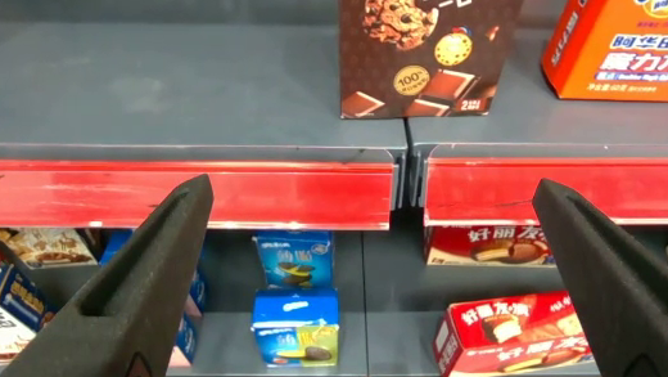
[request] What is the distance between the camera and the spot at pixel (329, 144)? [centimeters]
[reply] It's about 23.2 centimeters away.
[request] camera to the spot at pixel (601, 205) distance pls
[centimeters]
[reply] 22.8 centimeters.
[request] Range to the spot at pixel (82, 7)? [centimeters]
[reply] Approximately 34.6 centimeters.
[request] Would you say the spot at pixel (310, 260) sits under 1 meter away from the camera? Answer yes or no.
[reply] yes
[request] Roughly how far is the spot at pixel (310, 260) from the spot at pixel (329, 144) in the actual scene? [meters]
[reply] Just about 0.308 meters.
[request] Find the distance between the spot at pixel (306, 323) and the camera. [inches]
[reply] 17.4 inches, roughly.
